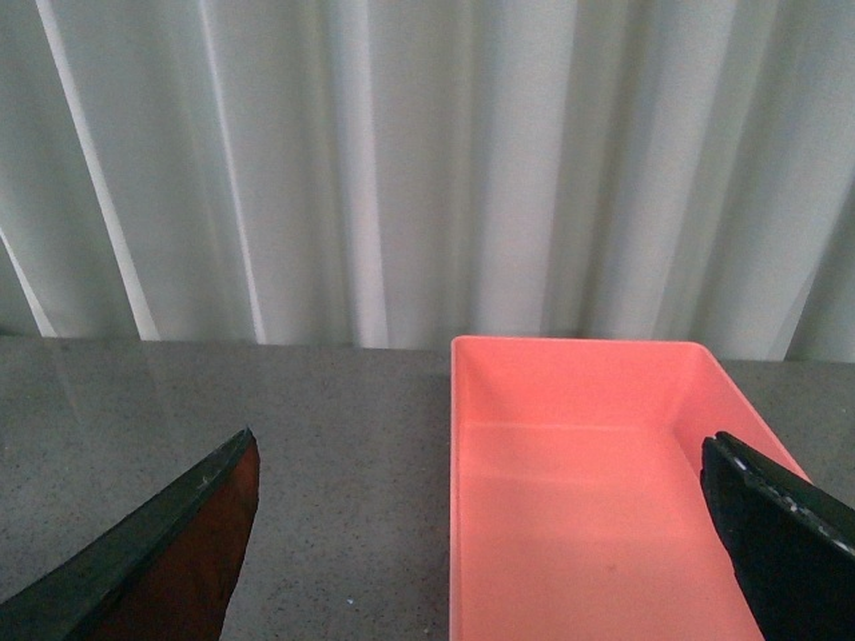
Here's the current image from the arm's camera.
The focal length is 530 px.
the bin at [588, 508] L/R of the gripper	right
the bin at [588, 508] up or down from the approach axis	down
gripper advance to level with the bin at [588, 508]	25cm
